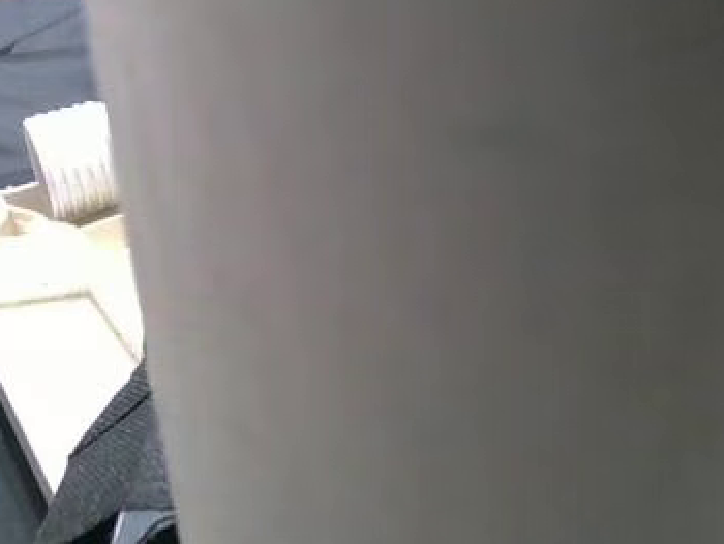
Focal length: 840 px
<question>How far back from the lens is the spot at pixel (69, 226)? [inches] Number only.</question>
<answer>14.2</answer>
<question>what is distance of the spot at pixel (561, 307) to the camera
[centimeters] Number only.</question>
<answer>4.6</answer>
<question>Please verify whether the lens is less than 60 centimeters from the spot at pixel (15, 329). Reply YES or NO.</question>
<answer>YES</answer>
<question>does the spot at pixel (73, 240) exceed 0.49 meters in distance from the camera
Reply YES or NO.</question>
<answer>NO</answer>
